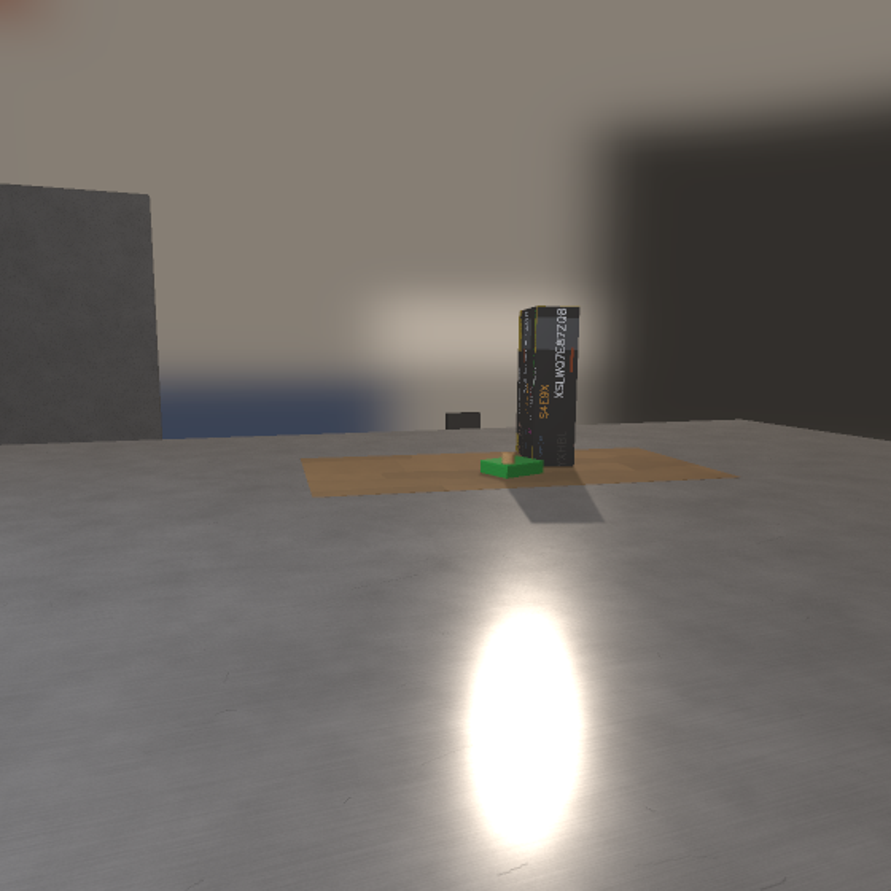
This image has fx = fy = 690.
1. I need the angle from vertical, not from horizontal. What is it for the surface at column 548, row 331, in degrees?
0
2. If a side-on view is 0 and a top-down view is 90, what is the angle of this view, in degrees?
8
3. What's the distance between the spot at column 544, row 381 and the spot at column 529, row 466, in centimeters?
12
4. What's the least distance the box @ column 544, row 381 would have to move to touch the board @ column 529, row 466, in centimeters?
2
